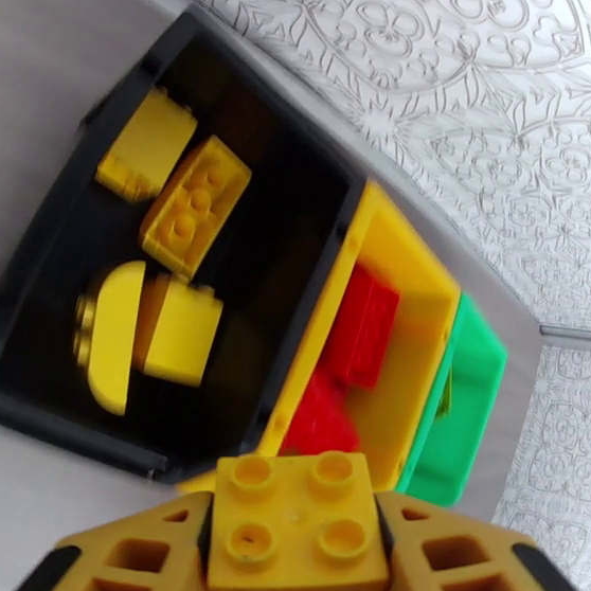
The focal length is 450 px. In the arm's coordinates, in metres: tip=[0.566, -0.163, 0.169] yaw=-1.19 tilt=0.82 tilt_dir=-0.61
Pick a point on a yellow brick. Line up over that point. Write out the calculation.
Yellow brick: at (298, 548)
Spot straight below the gripper: (99, 401)
Gap right in the image ≈ -0.012 m, ignoring height (the point only appears right of the landing spot because of the viewpoint)
Gap up in the image ≈ 0.005 m, ignoring height (the point only appears below the landing spot because of the viewpoint)
Image right, in the arm's axes = (cos(yaw), sin(yaw)) = (cos(-1.19), sin(-1.19)) = (0.372, -0.928)
Image up, in the arm's axes = (-sin(yaw), cos(yaw)) = (0.928, 0.372)
Move = gap right × image right + gap up × image up = -0.012 × (0.372, -0.928) + 0.005 × (0.928, 0.372) = (0.000, 0.013) m
Target = tip + move = (0.566, -0.163) + (0.000, 0.013) = (0.566, -0.150) m
Distance to move = √(0.000² + 0.013²) = 0.013 m
Already lined up (within 0.02 m)? 0.013 < 0.02, so yes
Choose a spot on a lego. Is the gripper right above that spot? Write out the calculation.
Lego: at (180, 228)
Spot straight below the gripper: (99, 401)
Gap right in the image ≈ 0.045 m
Gap up in the image ≈ 0.076 m
Image right, in the arm's axes = (cos(yaw), sin(yaw)) = (cos(-1.19), sin(-1.19)) = (0.372, -0.928)
Image up, in the arm's axes = (-sin(yaw), cos(yaw)) = (0.928, 0.372)
Move = gap right × image right + gap up × image up = 0.045 × (0.372, -0.928) + 0.076 × (0.928, 0.372) = (0.087, -0.013) m
Target = tip + move = (0.566, -0.163) + (0.087, -0.013) = (0.653, -0.176) m
Distance to move = √(0.087² + (-0.013)²) = 0.088 m
Lined up (within 0.02 m)? 0.088 ≥ 0.02, so no
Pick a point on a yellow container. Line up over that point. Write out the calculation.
Yellow container: at (382, 242)
Spot straight below the gripper: (99, 401)
Gap right in the image ≈ 0.145 m
Gap up in the image ≈ 0.072 m
Image right, in the arm's axes = (cos(yaw), sin(yaw)) = (cos(-1.19), sin(-1.19)) = (0.372, -0.928)
Image up, in the arm's axes = (-sin(yaw), cos(yaw)) = (0.928, 0.372)
Move = gap right × image right + gap up × image up = 0.145 × (0.372, -0.928) + 0.072 × (0.928, 0.372) = (0.121, -0.108) m
Target = tip + move = (0.566, -0.163) + (0.121, -0.108) = (0.687, -0.271) m
Distance to move = √(0.121² + (-0.108)²) = 0.162 m
Already lined up (within 0.02 m)? 0.162 ≥ 0.02, so no
